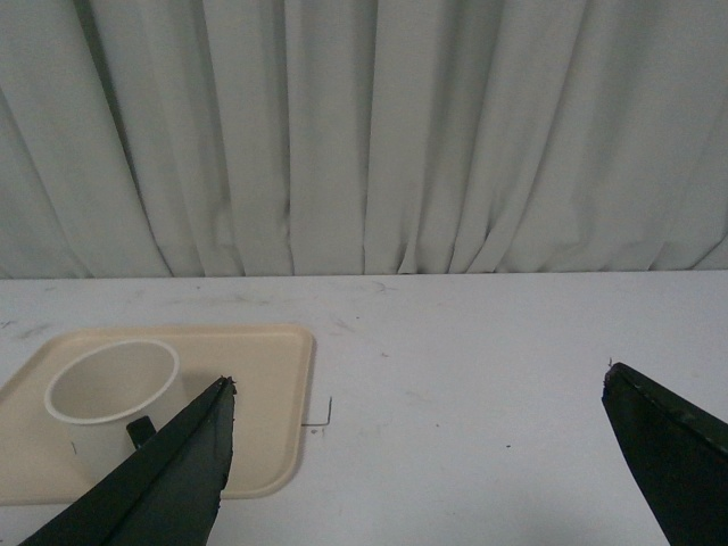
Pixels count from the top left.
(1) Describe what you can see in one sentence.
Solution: A pale mug or cup sits on a beige tray at the left of a white tabletop, with a grey curtain behind it and two dark gripper fingers reaching in from the lower edges.
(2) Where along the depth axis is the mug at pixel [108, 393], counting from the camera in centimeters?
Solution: 39.7 cm
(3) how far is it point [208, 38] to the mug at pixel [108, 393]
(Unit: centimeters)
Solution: 35.6 cm
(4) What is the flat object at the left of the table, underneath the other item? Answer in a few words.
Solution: A beige rectangular tray
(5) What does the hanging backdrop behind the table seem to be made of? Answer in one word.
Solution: Fabric
